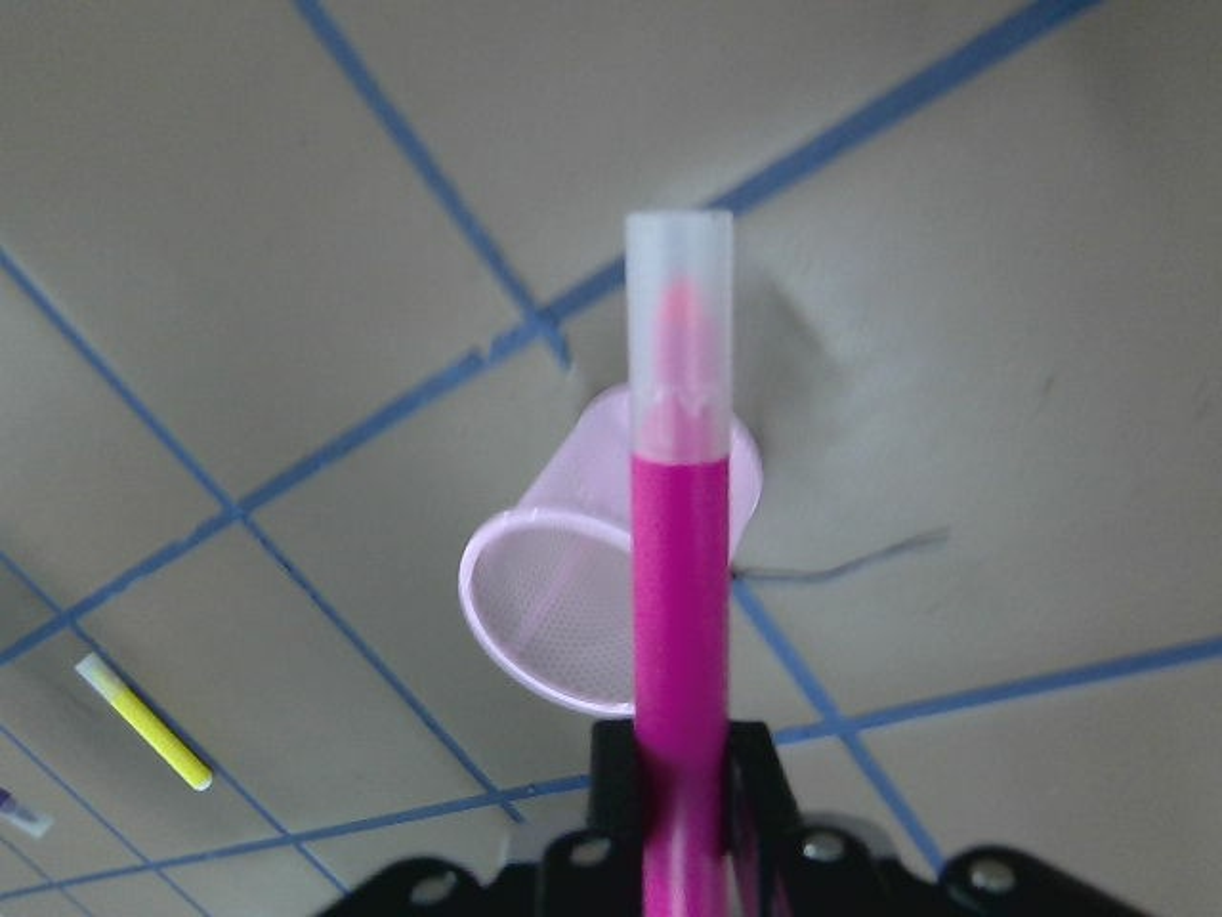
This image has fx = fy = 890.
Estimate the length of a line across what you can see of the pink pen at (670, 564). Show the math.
Physical size: about 1.5 cm
Edge pixels: (632, 564), (728, 564)
Apparent size = 728 - 632 = 96 px
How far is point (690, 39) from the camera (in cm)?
28.2
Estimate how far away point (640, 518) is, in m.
0.136
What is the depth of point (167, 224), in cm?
39.9
